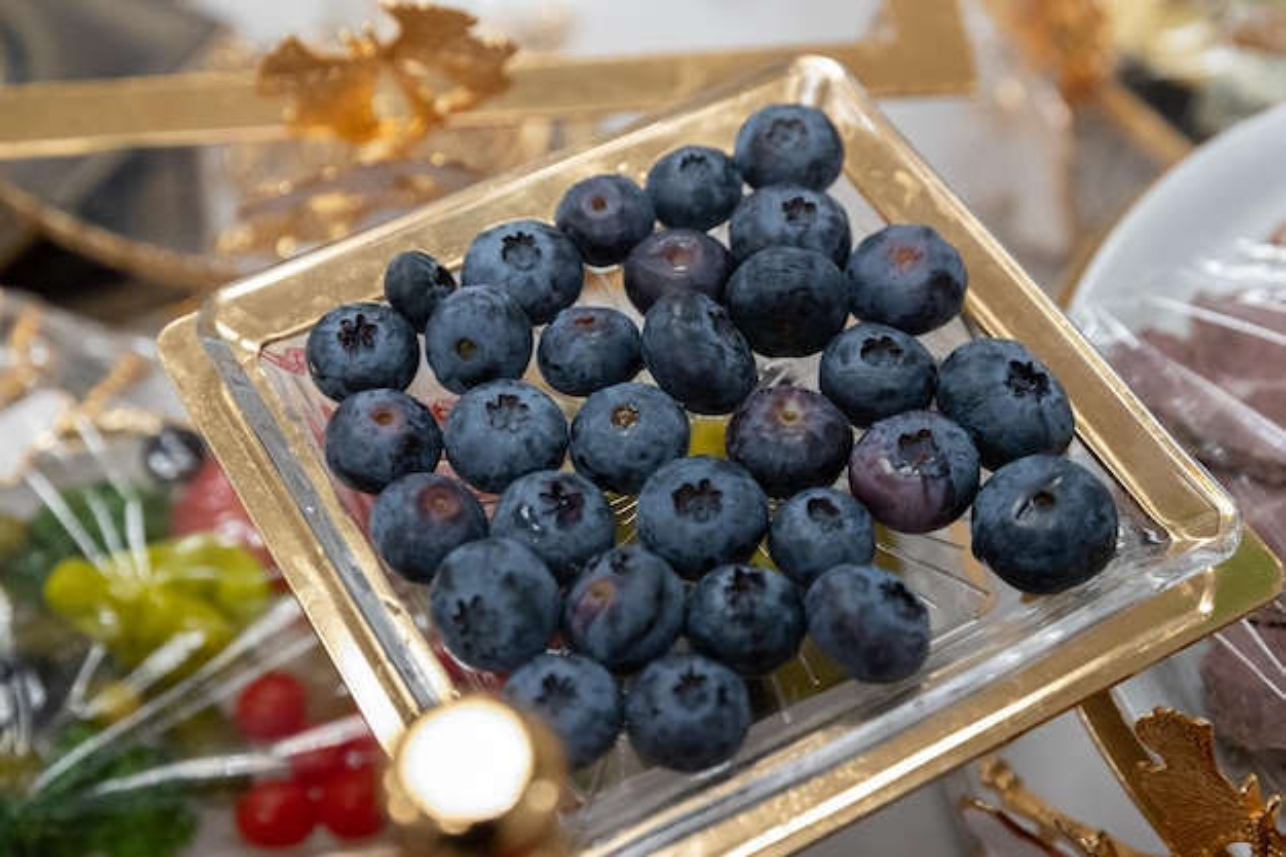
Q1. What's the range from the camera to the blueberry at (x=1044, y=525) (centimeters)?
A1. 24.5 centimeters

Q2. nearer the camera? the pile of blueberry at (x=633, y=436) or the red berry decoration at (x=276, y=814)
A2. the pile of blueberry

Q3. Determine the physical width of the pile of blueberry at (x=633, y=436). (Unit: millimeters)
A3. 88 millimeters

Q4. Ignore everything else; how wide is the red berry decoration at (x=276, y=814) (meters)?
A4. 0.012 meters

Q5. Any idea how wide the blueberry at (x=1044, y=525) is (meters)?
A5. 0.017 meters

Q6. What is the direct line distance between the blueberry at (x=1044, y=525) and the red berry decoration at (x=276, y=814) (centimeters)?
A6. 16.8 centimeters

